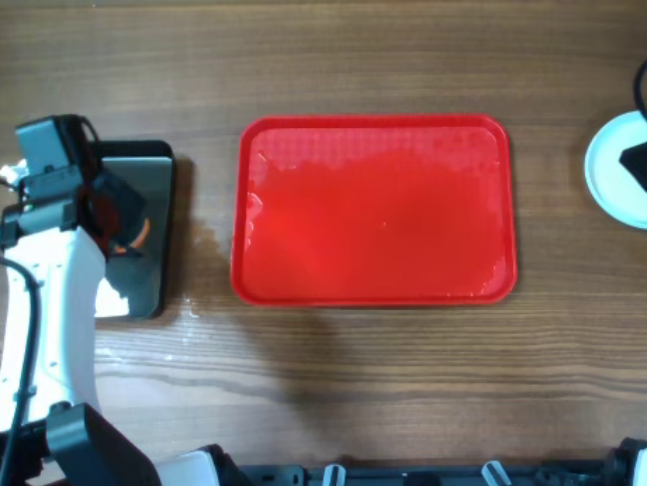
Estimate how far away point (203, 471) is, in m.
0.657
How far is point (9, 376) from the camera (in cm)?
43.8
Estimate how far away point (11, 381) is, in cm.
43.4
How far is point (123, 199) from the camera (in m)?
0.726
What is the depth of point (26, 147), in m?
0.587
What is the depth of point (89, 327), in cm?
50.0
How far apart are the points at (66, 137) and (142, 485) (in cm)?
34.3
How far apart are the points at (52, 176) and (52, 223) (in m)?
0.084
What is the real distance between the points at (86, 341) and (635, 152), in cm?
56.9
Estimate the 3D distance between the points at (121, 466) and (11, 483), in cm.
8.3
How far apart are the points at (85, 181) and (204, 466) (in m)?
0.309
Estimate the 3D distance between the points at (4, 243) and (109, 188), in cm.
20.7
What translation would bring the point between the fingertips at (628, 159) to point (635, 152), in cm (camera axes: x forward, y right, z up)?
-2.3, -0.1, 0.4
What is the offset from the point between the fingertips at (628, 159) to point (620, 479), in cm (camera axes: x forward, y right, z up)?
-1.8, -1.4, -35.5
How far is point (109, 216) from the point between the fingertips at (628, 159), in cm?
54.8
